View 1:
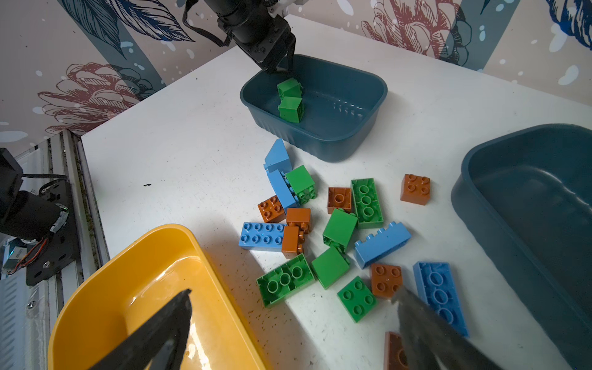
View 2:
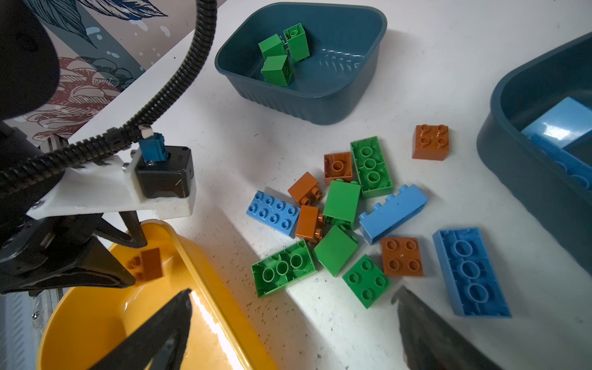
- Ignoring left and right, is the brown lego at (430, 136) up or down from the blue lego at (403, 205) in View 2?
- up
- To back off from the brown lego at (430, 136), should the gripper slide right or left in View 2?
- left
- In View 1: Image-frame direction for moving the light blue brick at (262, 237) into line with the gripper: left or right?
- right
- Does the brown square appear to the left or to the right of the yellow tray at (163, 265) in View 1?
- right
